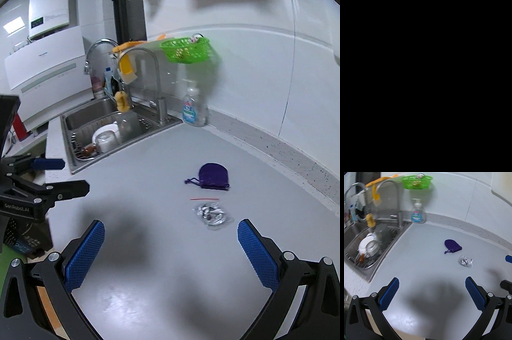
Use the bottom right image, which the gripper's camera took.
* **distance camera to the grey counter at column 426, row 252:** 307 millimeters
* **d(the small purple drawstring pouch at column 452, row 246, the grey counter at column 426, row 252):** 112 millimeters
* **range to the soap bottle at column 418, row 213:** 392 millimeters
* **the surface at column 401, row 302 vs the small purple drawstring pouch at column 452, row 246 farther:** the small purple drawstring pouch at column 452, row 246
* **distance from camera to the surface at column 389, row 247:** 304 millimeters
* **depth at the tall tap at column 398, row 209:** 353 millimeters
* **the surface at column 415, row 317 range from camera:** 162 millimeters
